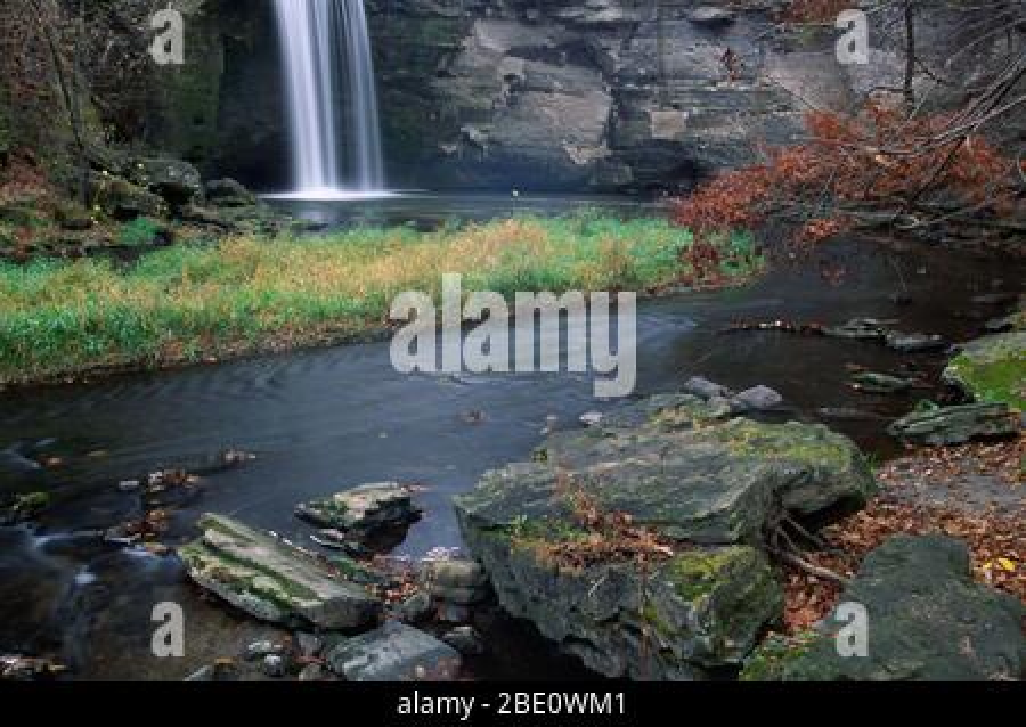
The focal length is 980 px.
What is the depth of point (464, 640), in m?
5.906
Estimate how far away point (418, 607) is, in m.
6.273
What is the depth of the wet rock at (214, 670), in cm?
556.4
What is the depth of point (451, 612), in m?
6.285
